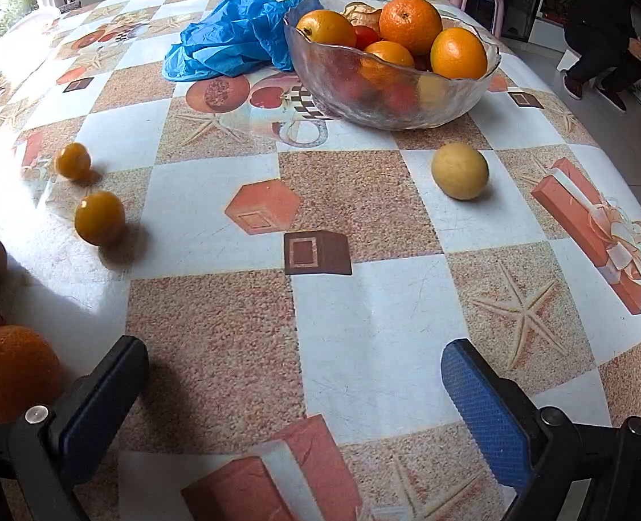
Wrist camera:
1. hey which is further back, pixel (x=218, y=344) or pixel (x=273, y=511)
pixel (x=218, y=344)
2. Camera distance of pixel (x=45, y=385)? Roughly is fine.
87 mm
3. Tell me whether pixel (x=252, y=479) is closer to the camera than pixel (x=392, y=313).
yes
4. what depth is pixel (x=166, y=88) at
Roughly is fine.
207 mm
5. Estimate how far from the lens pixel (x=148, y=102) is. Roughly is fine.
197 mm
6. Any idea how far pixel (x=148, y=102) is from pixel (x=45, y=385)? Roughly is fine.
186 mm
